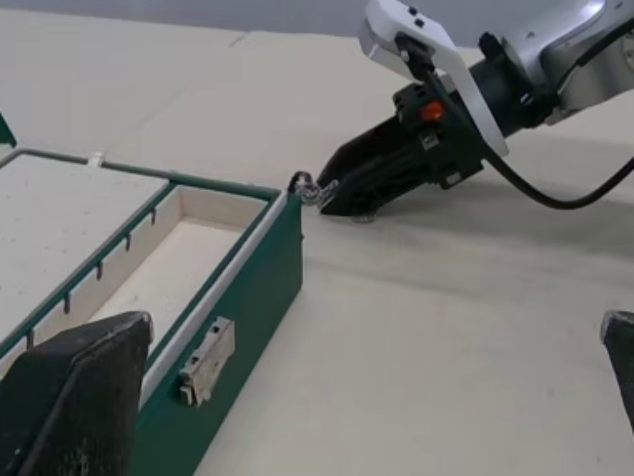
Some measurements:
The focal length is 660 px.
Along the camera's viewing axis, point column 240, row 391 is 29.0 cm out.
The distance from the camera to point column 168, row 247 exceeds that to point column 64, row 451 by 27.6 cm.
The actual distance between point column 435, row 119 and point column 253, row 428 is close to 19.4 cm.
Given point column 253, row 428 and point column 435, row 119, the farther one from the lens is point column 435, row 119.
